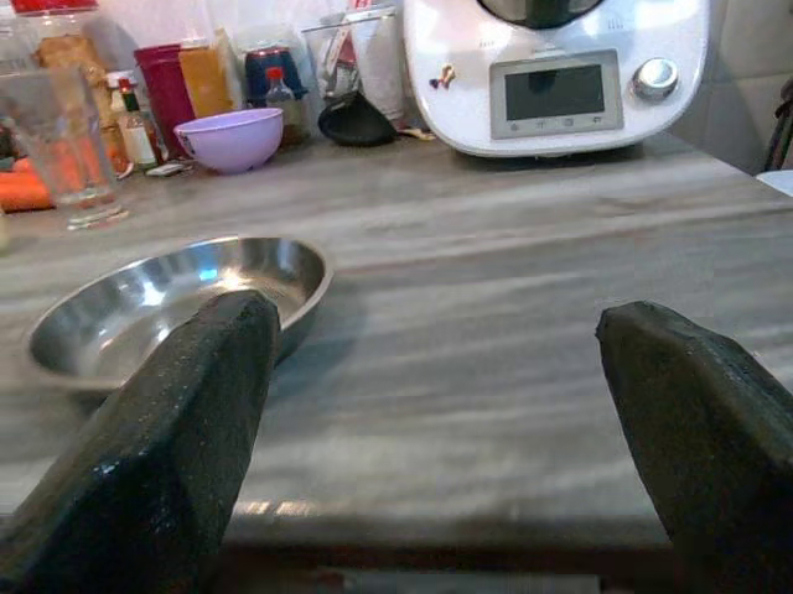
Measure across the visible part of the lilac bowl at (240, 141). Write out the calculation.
Physical size ~ 12.1 cm
Edges: (187, 152), (281, 133)
Size in pixels = sqrt((281 - 187)**2 + (152 - 133)**2) = 96 px
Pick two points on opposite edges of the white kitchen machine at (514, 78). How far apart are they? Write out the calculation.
Physical size ~ 27.2 cm
Edges: (411, 78), (700, 78)
Size in pixels = 700 - 411 = 289 px
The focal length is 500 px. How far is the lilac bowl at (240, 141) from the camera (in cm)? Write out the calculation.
Depth = focal length * physical size / size in pixels = 500 * 12.1 / 96 = 63.0 cm
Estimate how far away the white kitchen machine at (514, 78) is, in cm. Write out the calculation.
Depth = focal length * physical size / size in pixels = 500 * 27.2 / 289 = 47.1 cm
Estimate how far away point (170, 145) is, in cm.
76.1
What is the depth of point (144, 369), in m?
0.068
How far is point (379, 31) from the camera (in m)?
0.685
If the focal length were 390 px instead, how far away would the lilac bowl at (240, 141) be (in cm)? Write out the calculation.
Depth = focal length * physical size / size in pixels = 390 * 12.1 / 96 = 49.2 cm
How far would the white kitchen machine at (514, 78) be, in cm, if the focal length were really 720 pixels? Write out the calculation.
Depth = focal length * physical size / size in pixels = 720 * 27.2 / 289 = 67.8 cm
